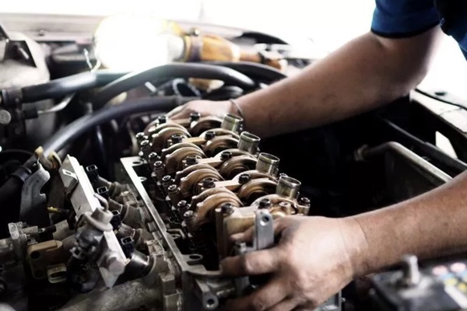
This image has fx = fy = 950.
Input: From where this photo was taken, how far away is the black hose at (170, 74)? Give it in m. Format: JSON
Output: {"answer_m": 1.53}
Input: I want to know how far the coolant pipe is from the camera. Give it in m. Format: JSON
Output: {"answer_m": 1.42}
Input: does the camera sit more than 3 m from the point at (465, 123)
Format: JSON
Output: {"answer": false}
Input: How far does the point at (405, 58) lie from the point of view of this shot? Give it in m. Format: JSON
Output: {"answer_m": 1.50}
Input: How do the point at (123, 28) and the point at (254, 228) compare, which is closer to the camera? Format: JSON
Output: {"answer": "point at (254, 228)"}
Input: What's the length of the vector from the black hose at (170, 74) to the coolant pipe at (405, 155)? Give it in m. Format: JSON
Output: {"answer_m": 0.40}
